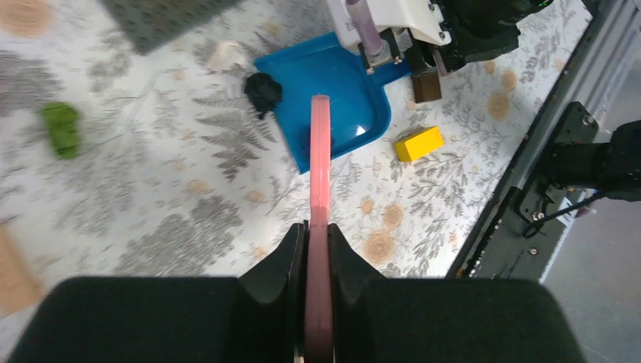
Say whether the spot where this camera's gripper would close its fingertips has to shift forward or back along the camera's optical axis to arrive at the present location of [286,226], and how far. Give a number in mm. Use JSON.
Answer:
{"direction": "forward", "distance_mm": 210}

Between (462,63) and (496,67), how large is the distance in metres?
0.28

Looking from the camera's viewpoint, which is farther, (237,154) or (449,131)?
(449,131)

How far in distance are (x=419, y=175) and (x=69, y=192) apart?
373mm

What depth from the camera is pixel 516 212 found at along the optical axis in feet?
1.52

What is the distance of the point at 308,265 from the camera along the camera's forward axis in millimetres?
104

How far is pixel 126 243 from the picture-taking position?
0.31 meters

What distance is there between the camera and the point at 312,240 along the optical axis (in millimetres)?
118

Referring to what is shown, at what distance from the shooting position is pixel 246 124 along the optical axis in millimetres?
341

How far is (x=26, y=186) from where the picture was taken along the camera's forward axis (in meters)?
0.28

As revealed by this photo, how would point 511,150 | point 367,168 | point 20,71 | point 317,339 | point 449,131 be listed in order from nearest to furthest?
point 317,339 < point 20,71 < point 367,168 < point 449,131 < point 511,150

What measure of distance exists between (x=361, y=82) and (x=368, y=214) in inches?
6.00

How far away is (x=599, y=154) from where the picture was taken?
1.387 feet

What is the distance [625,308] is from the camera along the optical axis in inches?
21.86

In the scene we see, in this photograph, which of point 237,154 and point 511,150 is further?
point 511,150

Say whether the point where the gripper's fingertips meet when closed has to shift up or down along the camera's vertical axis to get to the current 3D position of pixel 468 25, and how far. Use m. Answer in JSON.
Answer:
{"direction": "up", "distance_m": 0.128}

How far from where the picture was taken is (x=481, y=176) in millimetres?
445

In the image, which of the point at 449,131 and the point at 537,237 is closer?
the point at 449,131

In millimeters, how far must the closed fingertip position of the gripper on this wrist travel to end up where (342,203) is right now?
232

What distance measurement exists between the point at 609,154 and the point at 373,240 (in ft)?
1.05

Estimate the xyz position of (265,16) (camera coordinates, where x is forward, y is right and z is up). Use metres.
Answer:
(0.342, -0.060, 0.179)

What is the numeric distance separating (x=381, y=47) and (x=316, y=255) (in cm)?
13.8

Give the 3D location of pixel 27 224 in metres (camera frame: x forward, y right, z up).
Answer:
(0.283, -0.259, -0.035)

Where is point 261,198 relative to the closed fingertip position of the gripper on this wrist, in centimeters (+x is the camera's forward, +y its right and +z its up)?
(19.9, -6.3, 0.4)

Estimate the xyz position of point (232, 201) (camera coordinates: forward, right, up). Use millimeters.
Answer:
(339, -93, -17)

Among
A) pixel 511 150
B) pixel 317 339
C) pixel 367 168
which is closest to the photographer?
pixel 317 339

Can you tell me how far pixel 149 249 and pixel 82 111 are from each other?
5.55 inches
